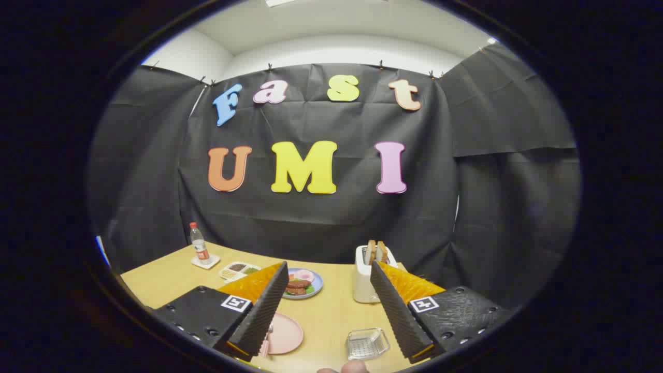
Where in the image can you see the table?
[331,316]

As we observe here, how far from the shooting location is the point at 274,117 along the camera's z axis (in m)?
0.848

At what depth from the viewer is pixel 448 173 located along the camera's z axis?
0.779 metres

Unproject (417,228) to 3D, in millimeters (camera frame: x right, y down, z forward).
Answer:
(456, 247, 841)

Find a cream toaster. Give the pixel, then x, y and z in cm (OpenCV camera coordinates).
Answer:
(365, 280), at (8.2, 29.0, 40.3)

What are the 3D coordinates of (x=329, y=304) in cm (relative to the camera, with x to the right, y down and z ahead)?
(-2.1, 42.1, 41.2)

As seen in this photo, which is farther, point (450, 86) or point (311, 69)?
point (311, 69)

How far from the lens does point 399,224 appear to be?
86.0 cm

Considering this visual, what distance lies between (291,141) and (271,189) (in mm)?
323

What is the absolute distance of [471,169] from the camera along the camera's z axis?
66.1 cm

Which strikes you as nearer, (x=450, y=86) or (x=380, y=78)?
(x=450, y=86)

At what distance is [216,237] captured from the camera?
0.832 metres

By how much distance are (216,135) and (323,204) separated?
894mm

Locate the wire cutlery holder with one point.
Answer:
(366, 343)

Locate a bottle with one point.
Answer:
(198, 243)

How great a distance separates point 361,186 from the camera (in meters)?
0.850

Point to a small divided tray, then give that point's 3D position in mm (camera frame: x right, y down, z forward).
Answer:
[239,269], at (-398, 374, 525)

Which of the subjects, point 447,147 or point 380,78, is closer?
point 447,147

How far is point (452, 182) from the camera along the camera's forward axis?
30.52 inches

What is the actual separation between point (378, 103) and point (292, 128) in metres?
0.534

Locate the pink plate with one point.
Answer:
(285,334)

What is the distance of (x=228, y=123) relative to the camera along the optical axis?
2.769ft

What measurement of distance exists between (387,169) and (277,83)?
95.5 centimetres
